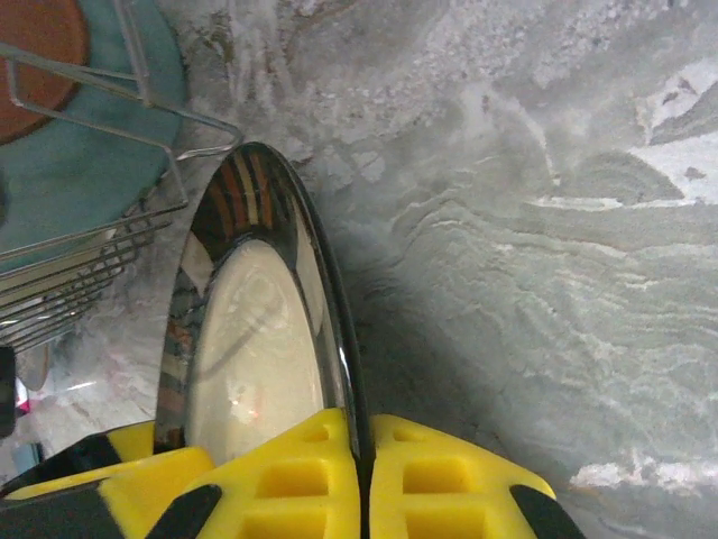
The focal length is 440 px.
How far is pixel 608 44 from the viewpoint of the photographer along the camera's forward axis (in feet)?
0.382

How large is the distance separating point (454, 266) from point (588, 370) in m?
0.052

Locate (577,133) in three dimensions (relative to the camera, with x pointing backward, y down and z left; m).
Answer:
(-0.124, -0.039, -0.062)

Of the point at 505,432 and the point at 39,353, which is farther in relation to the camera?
the point at 39,353

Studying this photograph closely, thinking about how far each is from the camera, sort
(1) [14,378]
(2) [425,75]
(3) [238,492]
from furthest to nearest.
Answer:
(1) [14,378] > (2) [425,75] > (3) [238,492]

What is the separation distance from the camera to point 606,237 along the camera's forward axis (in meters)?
0.122

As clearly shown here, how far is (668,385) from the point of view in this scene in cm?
11.6

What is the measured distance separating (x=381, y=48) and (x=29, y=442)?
2.150 ft

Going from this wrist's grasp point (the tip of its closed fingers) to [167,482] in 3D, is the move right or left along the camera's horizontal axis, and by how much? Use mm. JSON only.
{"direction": "left", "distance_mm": 69}

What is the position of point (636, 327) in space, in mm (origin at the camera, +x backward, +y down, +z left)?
(-119, 16, -76)

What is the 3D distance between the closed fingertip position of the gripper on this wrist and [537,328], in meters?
0.072

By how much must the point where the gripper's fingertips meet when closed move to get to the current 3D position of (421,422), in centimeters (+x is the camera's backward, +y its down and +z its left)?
(-7.6, 2.4, -2.2)

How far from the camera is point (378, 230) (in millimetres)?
173

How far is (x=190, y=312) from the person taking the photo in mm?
238

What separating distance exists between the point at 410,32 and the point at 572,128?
0.069m

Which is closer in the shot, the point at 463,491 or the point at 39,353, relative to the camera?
the point at 463,491

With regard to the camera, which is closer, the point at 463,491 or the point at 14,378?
the point at 463,491

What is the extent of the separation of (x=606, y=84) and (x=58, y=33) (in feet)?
0.740

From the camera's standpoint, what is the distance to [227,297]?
0.211 metres

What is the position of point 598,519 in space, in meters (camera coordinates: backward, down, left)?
(-0.131, 0.075, -0.072)

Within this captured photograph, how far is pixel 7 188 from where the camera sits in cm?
17.4

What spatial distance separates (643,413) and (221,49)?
240mm

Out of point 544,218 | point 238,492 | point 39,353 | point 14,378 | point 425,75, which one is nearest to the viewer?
point 238,492

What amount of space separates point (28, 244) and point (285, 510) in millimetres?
180

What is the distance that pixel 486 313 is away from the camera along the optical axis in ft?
0.484

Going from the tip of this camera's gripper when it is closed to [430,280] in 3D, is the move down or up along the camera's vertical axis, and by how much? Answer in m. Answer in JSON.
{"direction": "up", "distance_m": 0.032}

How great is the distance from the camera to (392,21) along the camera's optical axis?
0.159m
